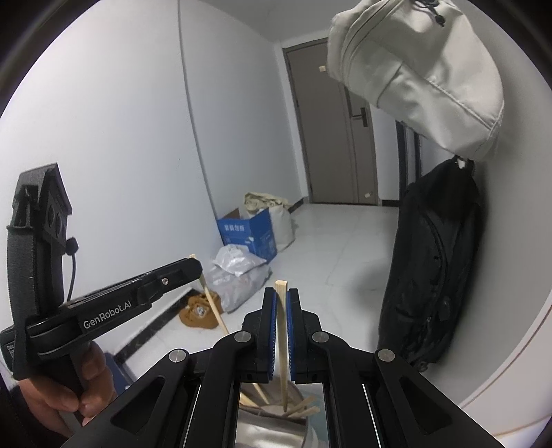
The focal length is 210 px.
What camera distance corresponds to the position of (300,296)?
3.781 ft

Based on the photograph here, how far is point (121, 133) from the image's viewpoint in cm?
73.9

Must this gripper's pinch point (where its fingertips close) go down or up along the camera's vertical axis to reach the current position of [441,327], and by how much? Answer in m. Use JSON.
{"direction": "down", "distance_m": 0.117}

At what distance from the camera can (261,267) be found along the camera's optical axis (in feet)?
4.267

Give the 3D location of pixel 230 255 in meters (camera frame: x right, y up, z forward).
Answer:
(-0.319, -0.101, 1.300)

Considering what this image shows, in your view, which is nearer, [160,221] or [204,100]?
[160,221]

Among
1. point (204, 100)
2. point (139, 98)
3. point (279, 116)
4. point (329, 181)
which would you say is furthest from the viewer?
point (329, 181)

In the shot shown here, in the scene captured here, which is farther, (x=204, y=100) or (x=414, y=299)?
(x=204, y=100)

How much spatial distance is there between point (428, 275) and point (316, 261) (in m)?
1.197

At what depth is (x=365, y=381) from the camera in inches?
2.37

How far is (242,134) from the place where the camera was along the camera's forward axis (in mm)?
1548

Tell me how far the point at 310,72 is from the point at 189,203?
1.950 m

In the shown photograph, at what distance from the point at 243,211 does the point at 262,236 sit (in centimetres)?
32.4

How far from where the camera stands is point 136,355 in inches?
32.71

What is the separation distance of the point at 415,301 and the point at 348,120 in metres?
2.180

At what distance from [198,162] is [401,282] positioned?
1.284 meters

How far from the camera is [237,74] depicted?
1364mm

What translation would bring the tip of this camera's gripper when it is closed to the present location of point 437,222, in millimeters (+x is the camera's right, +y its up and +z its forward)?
(218, 60, 111)

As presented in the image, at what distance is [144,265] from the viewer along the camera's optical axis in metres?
0.958

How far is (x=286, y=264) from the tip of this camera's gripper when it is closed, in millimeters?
1344

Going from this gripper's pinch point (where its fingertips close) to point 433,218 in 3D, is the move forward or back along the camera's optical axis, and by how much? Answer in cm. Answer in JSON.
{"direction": "forward", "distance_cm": 11.8}

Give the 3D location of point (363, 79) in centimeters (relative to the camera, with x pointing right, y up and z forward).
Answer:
(9.0, 17.7, 17.3)

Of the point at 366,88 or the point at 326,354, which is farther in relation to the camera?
the point at 366,88

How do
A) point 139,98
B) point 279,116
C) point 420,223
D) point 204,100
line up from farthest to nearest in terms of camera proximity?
point 279,116, point 204,100, point 139,98, point 420,223

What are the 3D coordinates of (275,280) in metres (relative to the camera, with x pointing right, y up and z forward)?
(-0.042, -0.255, 1.316)

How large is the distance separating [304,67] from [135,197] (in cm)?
218.1

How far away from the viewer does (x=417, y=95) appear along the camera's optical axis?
0.153m
